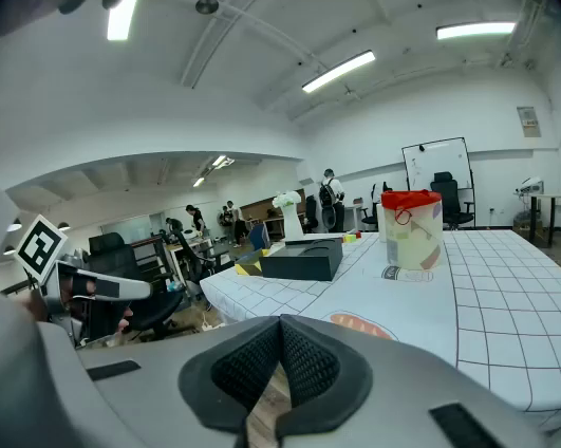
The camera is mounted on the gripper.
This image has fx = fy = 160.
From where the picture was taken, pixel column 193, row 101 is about 225 centimeters away.
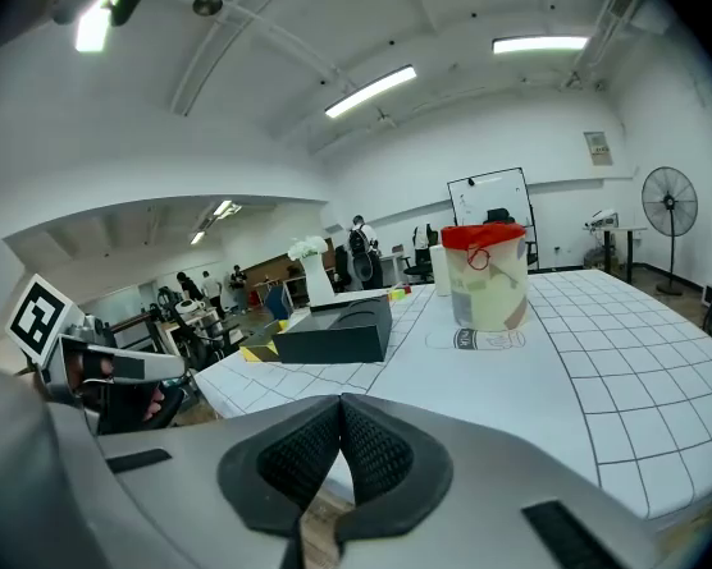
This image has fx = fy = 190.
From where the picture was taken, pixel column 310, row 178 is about 355 centimeters away.
